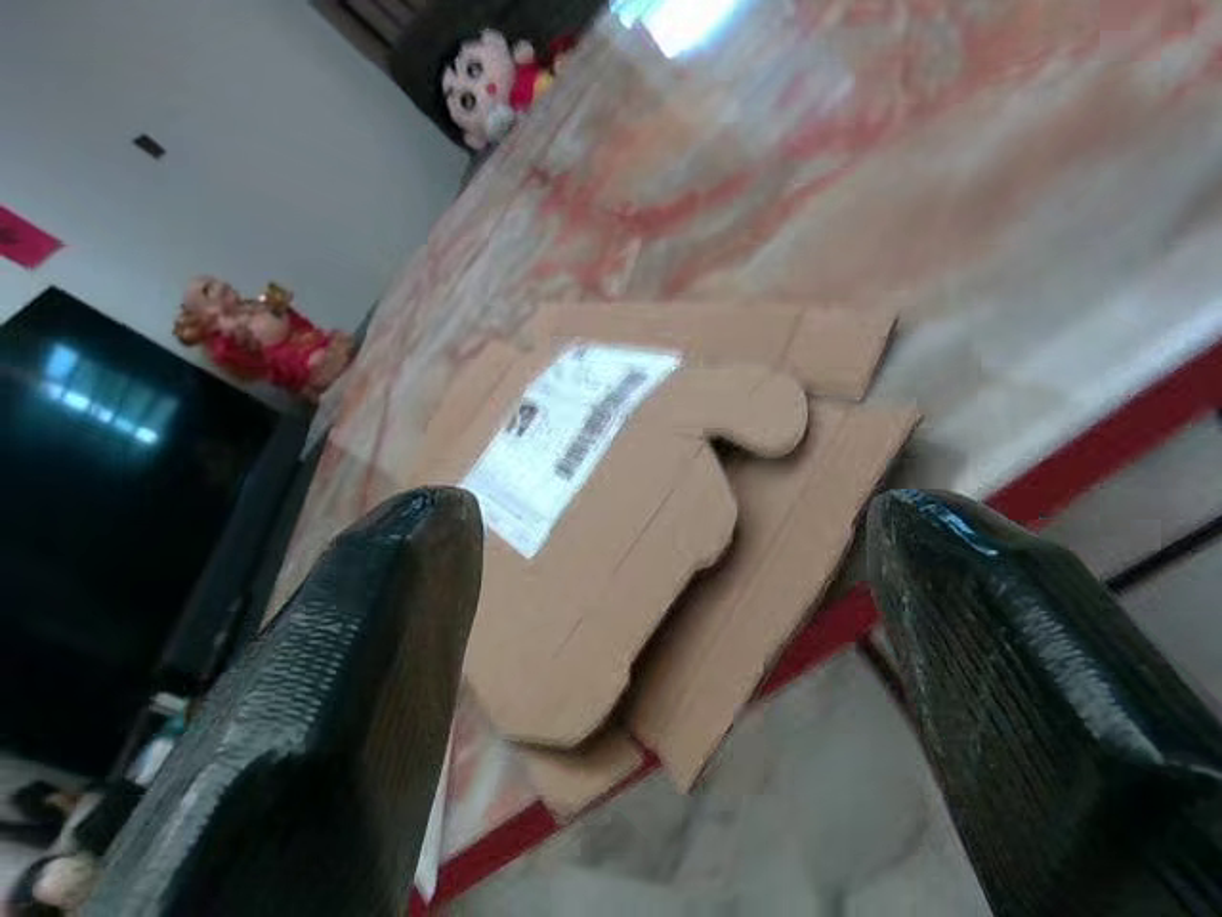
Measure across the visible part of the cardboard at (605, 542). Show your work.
Physical span ≈ 13.2 cm
Edge pixels: (487, 713), (727, 368)
Span in the image = √((727 - 487)² + (713 - 368)²) = 420 px
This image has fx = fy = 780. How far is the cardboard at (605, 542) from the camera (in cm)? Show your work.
Depth = focal length × physical span / span in the image = 780 × 13.2 / 420 = 24.5 cm
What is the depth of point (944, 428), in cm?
17.7
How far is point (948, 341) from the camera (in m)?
0.19
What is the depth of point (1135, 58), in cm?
19.3
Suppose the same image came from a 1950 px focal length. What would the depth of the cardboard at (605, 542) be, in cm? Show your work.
Depth = focal length × physical span / span in the image = 1950 × 13.2 / 420 = 61.3 cm
